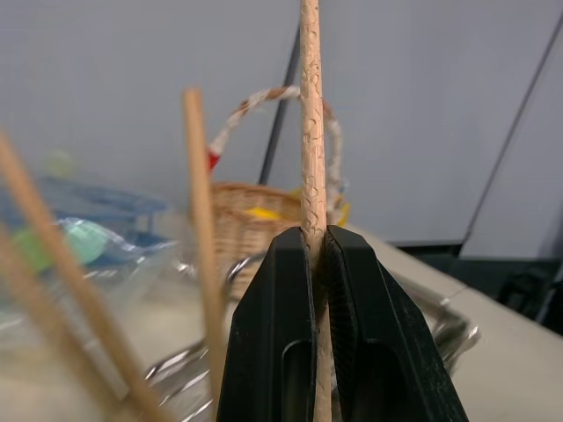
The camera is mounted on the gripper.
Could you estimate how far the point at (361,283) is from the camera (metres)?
0.069 metres.

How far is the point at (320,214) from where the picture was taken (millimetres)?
94 millimetres.

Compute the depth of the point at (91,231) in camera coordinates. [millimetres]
292 millimetres.

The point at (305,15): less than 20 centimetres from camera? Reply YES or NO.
YES.

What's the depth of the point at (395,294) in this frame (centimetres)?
6.8 centimetres.

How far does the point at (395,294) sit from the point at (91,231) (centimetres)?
28.9 centimetres.

